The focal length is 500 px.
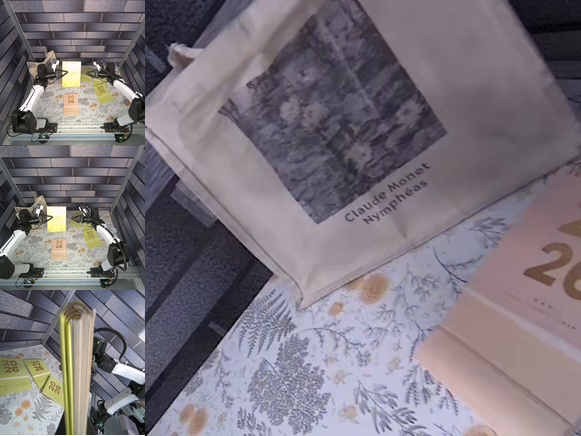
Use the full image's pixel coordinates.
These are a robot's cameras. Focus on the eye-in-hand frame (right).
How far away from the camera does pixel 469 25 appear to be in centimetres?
49.4

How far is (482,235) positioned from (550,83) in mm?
138

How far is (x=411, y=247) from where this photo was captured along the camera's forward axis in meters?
0.584

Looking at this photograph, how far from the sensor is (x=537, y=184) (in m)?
0.535

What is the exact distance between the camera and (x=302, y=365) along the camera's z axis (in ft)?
1.872

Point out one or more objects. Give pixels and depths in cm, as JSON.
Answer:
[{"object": "tote bag", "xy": [358, 100], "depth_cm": 51.3}]

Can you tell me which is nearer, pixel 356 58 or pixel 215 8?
pixel 356 58

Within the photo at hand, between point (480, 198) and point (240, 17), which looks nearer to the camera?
point (240, 17)

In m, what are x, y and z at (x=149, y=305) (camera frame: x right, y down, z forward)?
(-0.331, 0.126, 0.715)

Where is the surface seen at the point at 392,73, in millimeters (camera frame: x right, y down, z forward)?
(21, -122, 506)

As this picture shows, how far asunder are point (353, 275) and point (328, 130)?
17.4cm

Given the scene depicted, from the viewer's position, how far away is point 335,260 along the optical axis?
2.021 feet

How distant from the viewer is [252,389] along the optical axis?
602mm

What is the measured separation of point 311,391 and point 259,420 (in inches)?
3.22

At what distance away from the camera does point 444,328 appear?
48.4 cm

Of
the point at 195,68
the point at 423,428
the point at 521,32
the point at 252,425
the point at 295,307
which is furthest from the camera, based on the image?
the point at 295,307

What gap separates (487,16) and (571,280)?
0.223 meters

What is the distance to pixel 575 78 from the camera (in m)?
0.606
